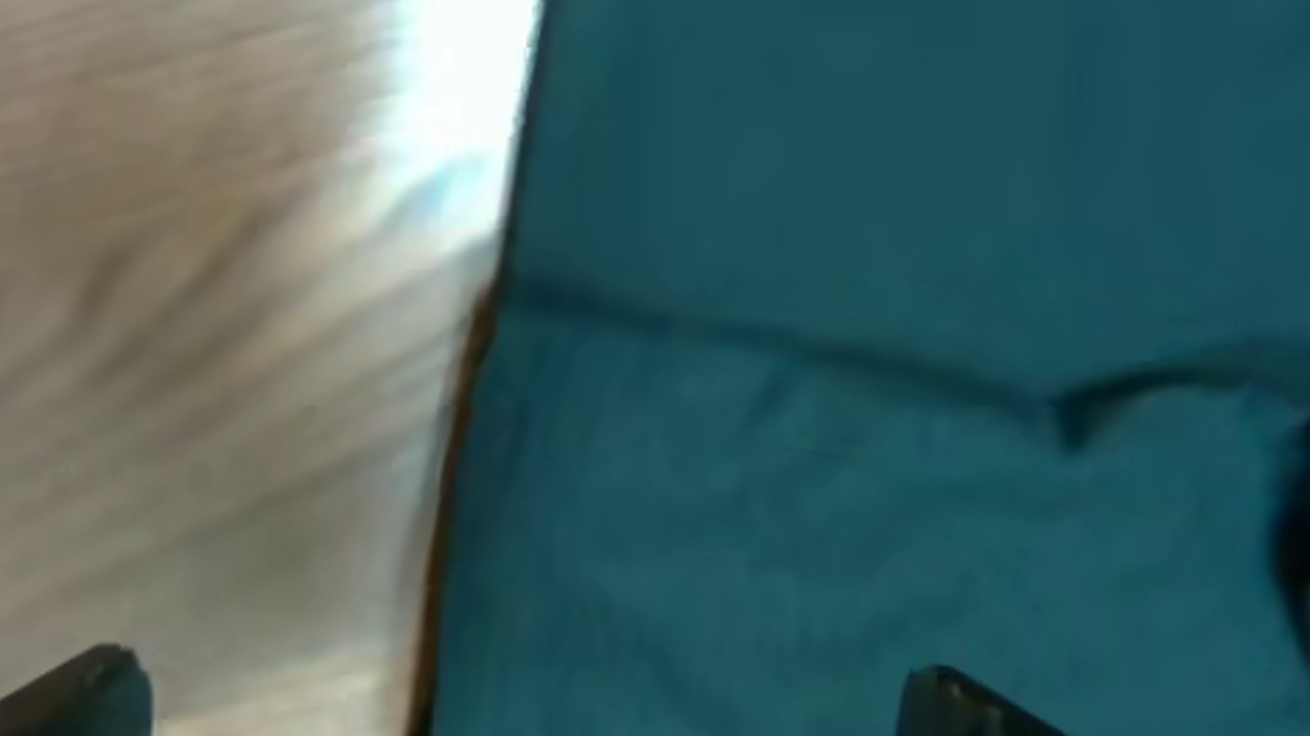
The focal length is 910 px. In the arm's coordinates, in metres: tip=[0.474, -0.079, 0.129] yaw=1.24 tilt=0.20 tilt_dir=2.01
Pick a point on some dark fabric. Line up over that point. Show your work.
Dark fabric: pixel (953, 376)
Where the gripper would land: (446, 341)
Error right in the picture ≈ 0.136 m
Error up in the picture ≈ -0.015 m
Picture right, in the arm's axes = (cos(yaw), sin(yaw)) = (cos(1.24), sin(1.24)) = (0.325, 0.946)
Picture up, in the arm's axes = (-sin(yaw), cos(yaw)) = (-0.946, 0.325)
Move = error right × picture right + error up × picture up = 0.136 × (0.325, 0.946) + (-0.015) × (-0.946, 0.325) = (0.058, 0.124) m
Target = tip + move = (0.474, -0.079) + (0.058, 0.124) = (0.532, 0.045) m
Distance to move = √(0.058² + 0.124²) = 0.137 m
Lined up already (within 0.02 m)? 0.137 ≥ 0.02, so no
